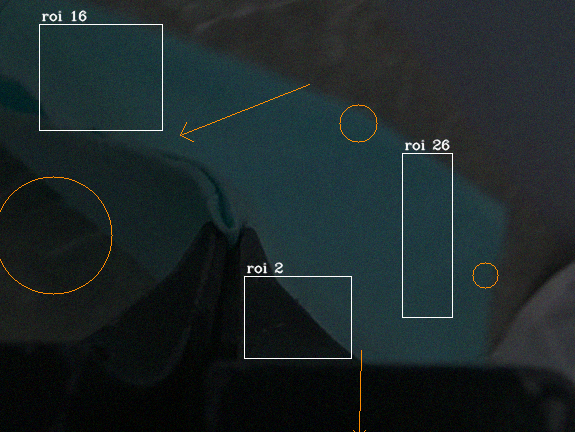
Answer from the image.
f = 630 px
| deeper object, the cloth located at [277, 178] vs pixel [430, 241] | pixel [430, 241] |
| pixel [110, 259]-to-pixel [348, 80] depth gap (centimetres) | 15 |
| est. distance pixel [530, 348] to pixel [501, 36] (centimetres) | 36 |
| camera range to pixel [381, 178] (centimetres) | 56 |
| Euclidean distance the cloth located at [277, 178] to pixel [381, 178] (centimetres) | 13 |
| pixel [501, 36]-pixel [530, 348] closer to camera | pixel [501, 36] |
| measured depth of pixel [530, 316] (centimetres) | 76 |
